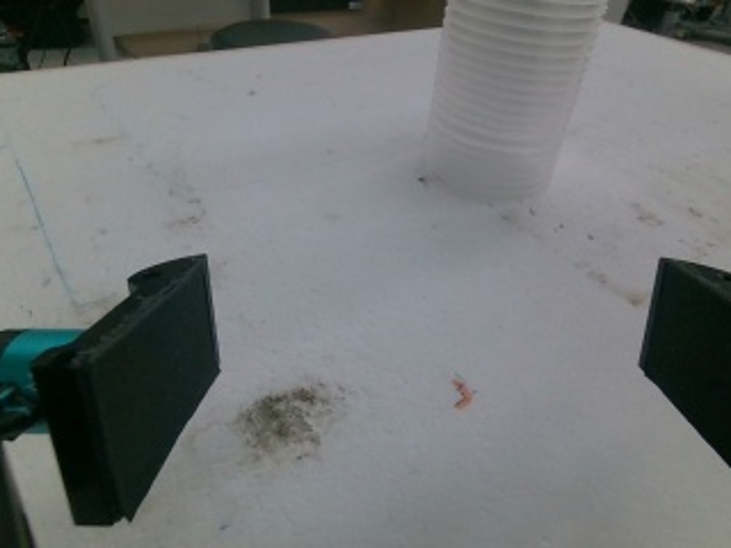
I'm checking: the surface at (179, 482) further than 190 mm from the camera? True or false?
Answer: False.
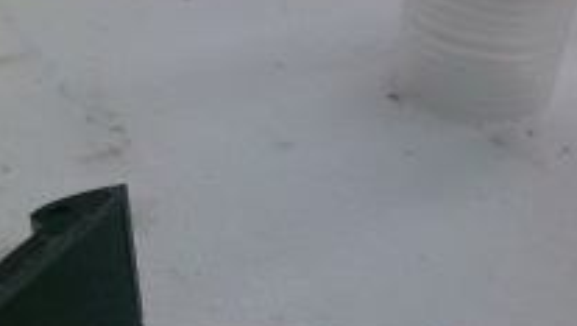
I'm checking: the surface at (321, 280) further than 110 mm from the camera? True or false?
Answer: True.
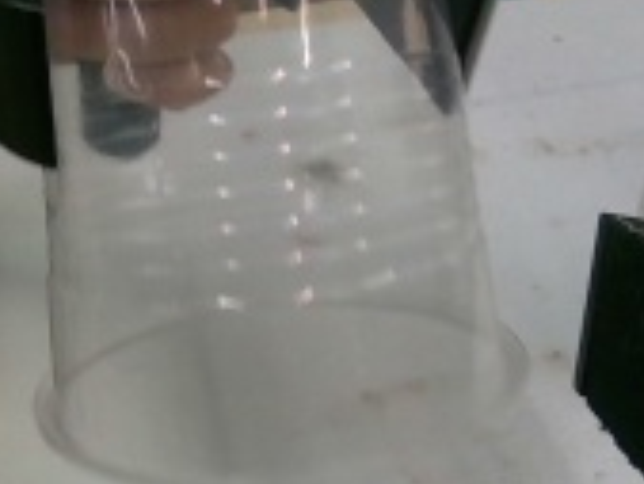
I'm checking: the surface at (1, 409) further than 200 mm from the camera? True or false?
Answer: True.
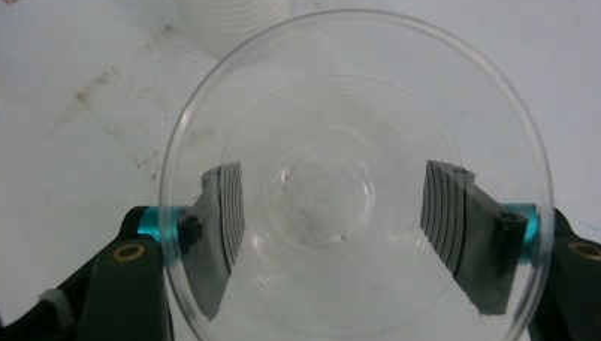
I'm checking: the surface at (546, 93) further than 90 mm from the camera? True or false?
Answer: True.
